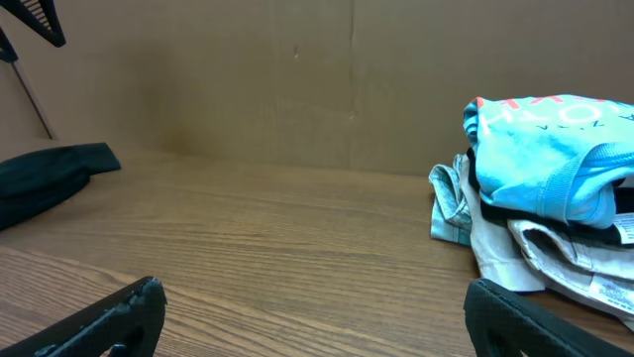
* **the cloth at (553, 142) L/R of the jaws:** right
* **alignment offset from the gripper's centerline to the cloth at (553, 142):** 9.0 in right; 1.0 in down
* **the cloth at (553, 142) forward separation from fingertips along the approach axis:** 8.7 in
